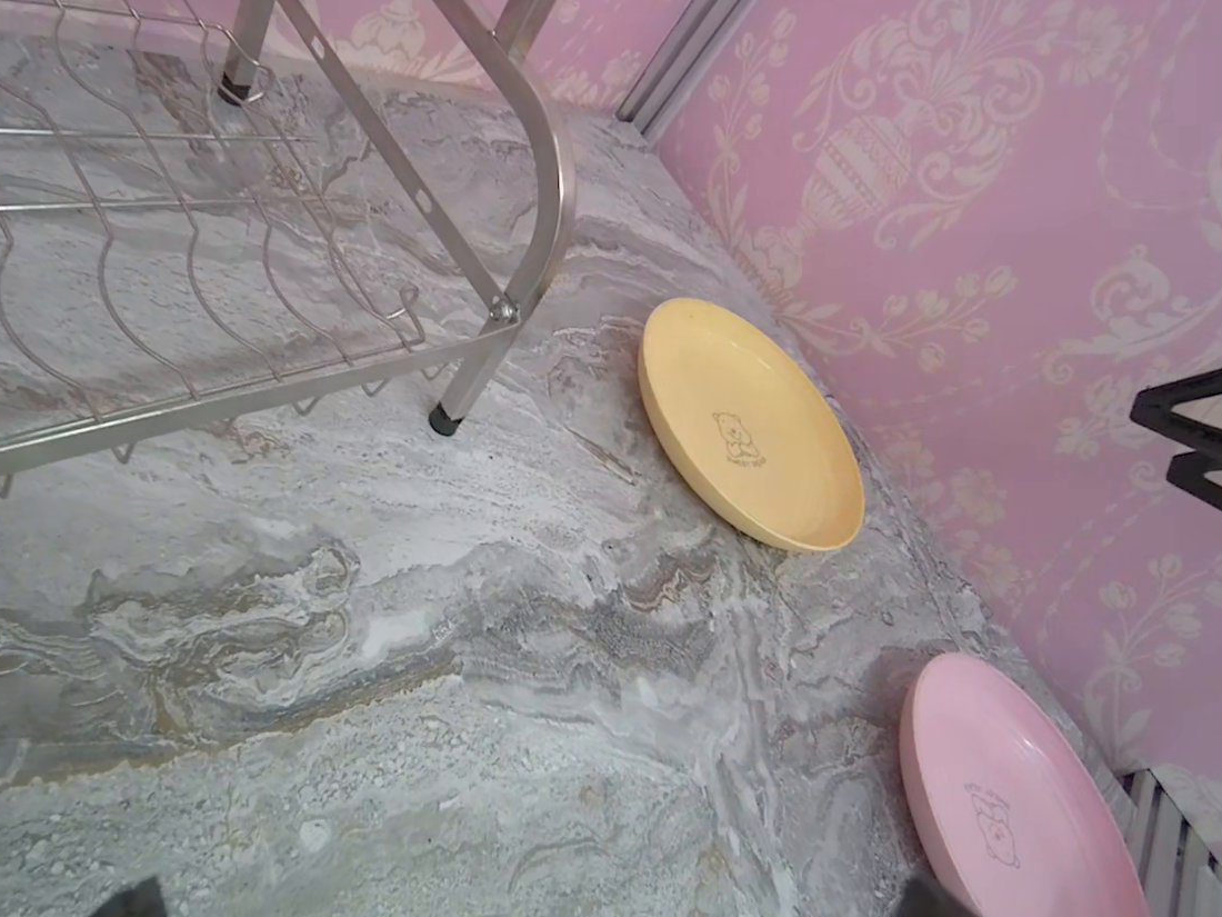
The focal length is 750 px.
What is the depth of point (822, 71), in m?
0.68
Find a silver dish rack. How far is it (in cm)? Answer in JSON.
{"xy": [192, 240], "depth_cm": 36.8}
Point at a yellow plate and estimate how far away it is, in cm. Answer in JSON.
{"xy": [740, 416], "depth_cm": 55.5}
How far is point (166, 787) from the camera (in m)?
0.24
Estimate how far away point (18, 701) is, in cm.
23.5
